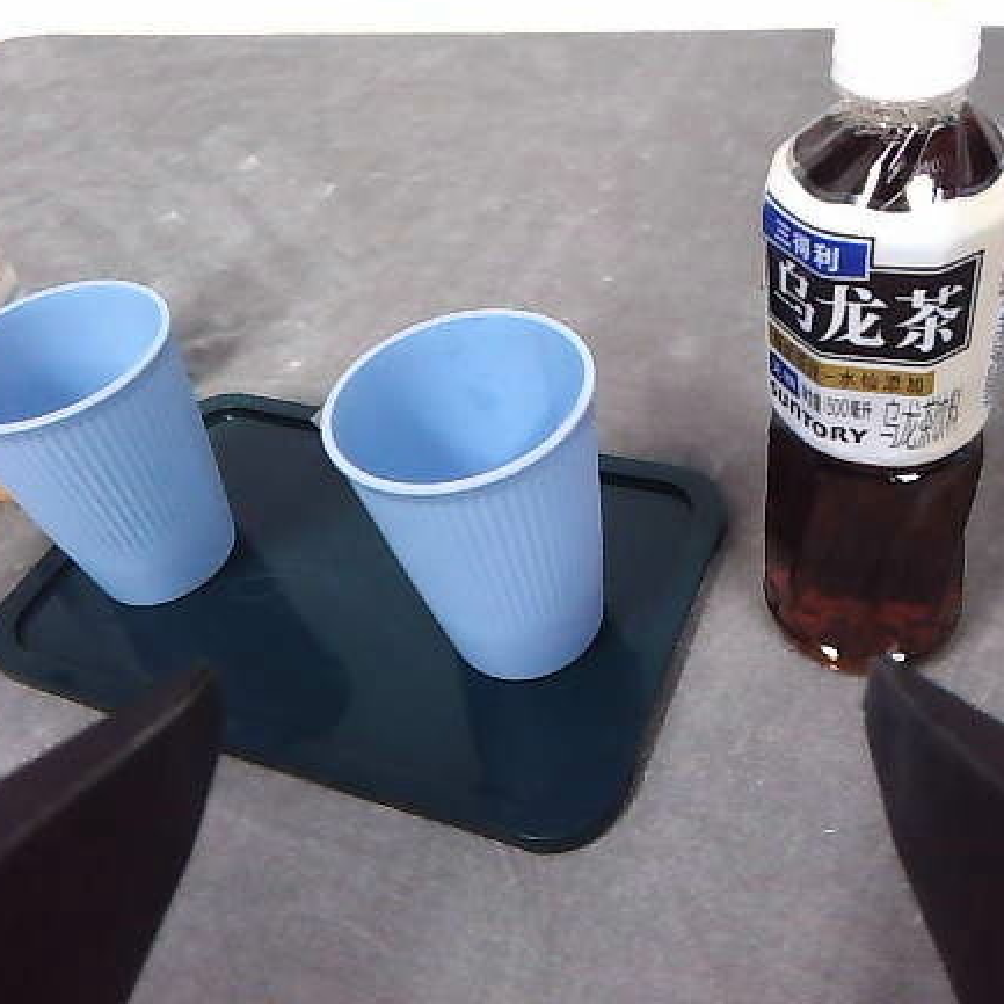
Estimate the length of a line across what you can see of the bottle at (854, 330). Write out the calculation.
Real size ≈ 5.5 cm
Opposite edges: (767, 317), (1001, 353)
Apparent size = sqrt((1001 - 767)^2 + (353 - 317)^2) = 237 px
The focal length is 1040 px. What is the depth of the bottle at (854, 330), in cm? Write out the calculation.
Depth = focal length * real size / apparent size = 1040 * 5.5 / 237 = 24.1 cm
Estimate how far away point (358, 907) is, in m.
0.31
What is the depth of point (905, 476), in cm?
27.4
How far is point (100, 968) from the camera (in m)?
0.10
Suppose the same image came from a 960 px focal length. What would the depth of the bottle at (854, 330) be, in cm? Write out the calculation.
Depth = focal length * real size / apparent size = 960 * 5.5 / 237 = 22.3 cm
